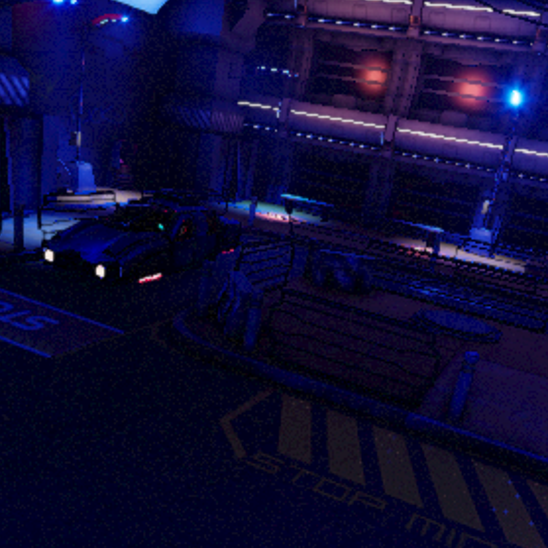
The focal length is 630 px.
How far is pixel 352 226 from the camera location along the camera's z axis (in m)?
28.3

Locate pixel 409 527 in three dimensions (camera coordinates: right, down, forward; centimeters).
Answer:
(151, 284, 661)

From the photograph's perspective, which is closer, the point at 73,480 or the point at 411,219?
the point at 73,480

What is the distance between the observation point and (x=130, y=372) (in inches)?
375

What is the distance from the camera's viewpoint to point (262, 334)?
11.7 m

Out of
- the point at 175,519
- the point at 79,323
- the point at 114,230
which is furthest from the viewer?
the point at 114,230

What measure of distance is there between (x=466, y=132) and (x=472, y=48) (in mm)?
3361

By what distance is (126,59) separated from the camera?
27363 mm

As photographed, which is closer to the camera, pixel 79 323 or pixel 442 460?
pixel 442 460

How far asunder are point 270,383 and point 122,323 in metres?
3.33

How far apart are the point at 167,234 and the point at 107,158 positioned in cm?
1483

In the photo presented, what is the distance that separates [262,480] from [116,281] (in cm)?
667

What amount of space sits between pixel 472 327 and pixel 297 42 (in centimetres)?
1981

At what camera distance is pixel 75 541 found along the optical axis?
218 inches

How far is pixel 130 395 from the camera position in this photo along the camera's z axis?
872 centimetres

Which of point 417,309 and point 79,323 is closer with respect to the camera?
point 79,323

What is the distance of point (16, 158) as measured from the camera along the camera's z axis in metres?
18.4

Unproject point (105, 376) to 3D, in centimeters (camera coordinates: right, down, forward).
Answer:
(-252, 158, 923)

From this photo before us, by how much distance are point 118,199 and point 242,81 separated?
10.4 m

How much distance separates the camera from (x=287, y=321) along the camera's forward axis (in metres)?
12.8

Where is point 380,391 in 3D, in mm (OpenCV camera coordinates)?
(1658, 1902, 9661)

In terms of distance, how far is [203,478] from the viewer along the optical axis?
6.93 metres

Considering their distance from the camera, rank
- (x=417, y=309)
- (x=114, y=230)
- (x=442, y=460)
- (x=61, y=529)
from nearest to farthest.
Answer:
(x=61, y=529) → (x=442, y=460) → (x=114, y=230) → (x=417, y=309)
